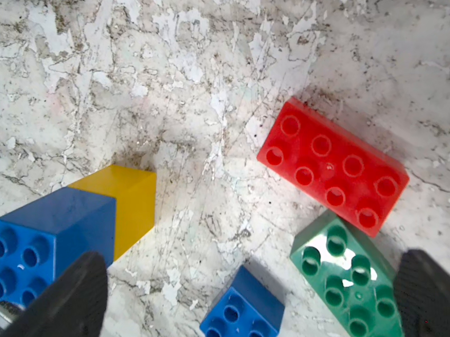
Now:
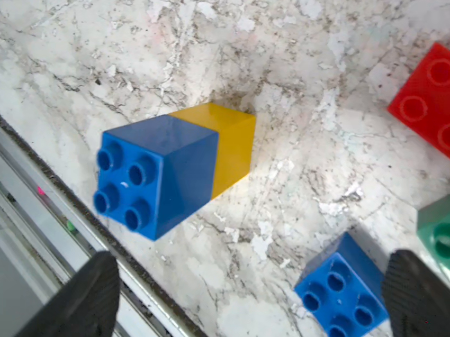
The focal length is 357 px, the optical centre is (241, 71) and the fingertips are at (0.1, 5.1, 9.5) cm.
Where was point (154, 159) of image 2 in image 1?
[47, 239]
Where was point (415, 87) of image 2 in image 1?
[273, 139]
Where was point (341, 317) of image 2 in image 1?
out of view
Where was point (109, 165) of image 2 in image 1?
[4, 251]
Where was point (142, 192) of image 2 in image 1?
[38, 272]
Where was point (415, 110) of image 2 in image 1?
[276, 158]
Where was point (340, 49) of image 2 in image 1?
[221, 107]
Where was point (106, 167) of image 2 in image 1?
[0, 254]
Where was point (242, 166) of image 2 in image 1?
[147, 221]
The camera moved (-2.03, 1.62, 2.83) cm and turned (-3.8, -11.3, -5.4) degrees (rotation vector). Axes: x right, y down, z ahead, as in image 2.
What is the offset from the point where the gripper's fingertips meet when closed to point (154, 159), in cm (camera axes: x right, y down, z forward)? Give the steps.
Match in image 1: (47, 239)
Lens distortion: small
With the camera's turn undone = (47, 239) rotated by (3.8, 11.3, 5.4) degrees = (122, 185)
Shift in x = 122 − 154 = -32 px
Pixels from centre = 122 − 241 = -119 px
Depth = (focal length × move right − pixels from centre × move ahead) ÷ shift = (357 × (-2.03) − (-119) × 2.83) ÷ (-32) = (-724.71 − (-336.77)) ÷ (-32) = -387.94 ÷ (-32) = 12.1 cm
Right of the camera ≈ -3.0 cm
Down from the camera ≈ 2.8 cm
Offset = (right, down, depth) − fingertips = (-3.0, 2.8, 12.1) − (0.1, 5.1, 9.5) = (-3.1, -2.3, 2.6) cm
Between the fingers? no
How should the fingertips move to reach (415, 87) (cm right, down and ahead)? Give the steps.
Match in image 1: (273, 139)
Lens distortion: small
With the camera's turn undone = (273, 139) rotated by (3.8, 11.3, 5.4) degrees = (340, 123)
Shift in x = 340 − 415 = -75 px
Pixels from centre = 340 − 241 = 99 px
Depth = (focal length × move right − pixels from centre × move ahead) ÷ shift = (357 × (-2.03) − 99 × 2.83) ÷ (-75) = (-724.71 − 280.17) ÷ (-75) = -1004.88 ÷ (-75) = 13.4 cm
Right of the camera = (x − centre x) × depth ÷ focal length = (415 − 241) × 13.4 ÷ 357 = 6.5 cm
Down from the camera = (y − centre y) × depth ÷ focal length = (87 − 71) × 13.4 ÷ 357 = 0.6 cm
Offset = (right, down, depth) − fingertips = (6.5, 0.6, 13.4) − (0.1, 5.1, 9.5) = (6.4, -4.5, 3.9) cm
Between the fingers? no
